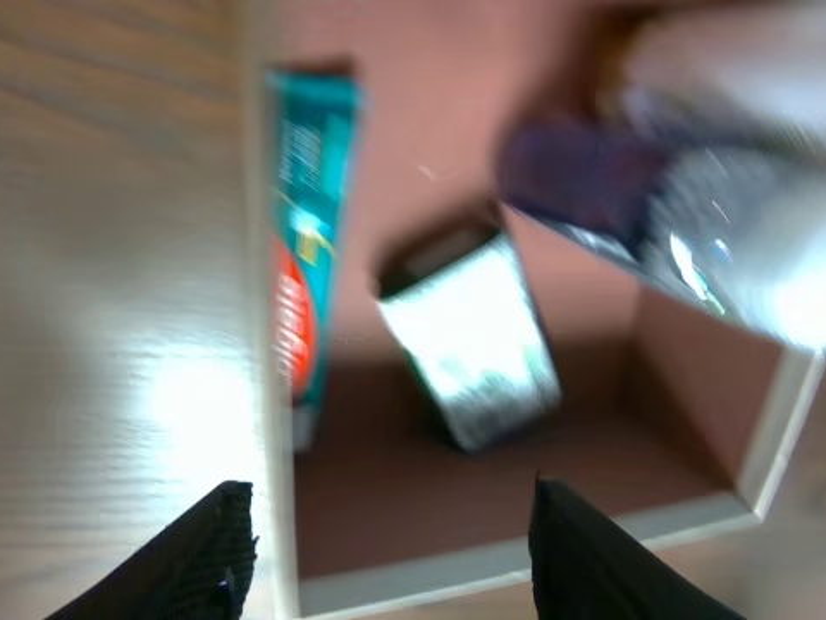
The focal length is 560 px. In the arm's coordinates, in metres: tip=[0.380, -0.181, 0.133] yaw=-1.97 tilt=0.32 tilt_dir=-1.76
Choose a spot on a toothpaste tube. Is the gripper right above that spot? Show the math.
Toothpaste tube: pixel (315, 100)
Spot straight below the gripper: (273, 276)
Offset right in the picture ≈ 0.020 m
Offset up in the picture ≈ 0.061 m
Picture right, in the arm's axes = (cos(yaw), sin(yaw)) = (cos(-1.97), sin(-1.97)) = (-0.389, -0.921)
Picture up, in the arm's axes = (-sin(yaw), cos(yaw)) = (0.921, -0.389)
Move = offset right × picture right + offset up × picture up = 0.020 × (-0.389, -0.921) + 0.061 × (0.921, -0.389) = (0.048, -0.042) m
Goal = tip + move = (0.380, -0.181) + (0.048, -0.042) = (0.428, -0.223) m
Length of the move = √(0.048² + (-0.042)²) = 0.064 m
Lined up (within 0.02 m)? 0.064 ≥ 0.02, so no
